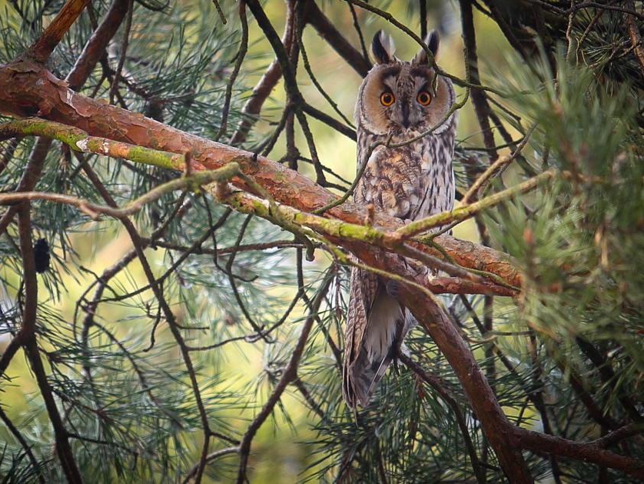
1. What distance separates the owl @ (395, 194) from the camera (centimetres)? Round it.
67
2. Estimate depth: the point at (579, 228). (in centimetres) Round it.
33
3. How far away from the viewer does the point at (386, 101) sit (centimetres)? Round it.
71
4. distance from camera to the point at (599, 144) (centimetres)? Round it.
32
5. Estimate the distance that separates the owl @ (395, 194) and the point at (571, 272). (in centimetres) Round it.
35
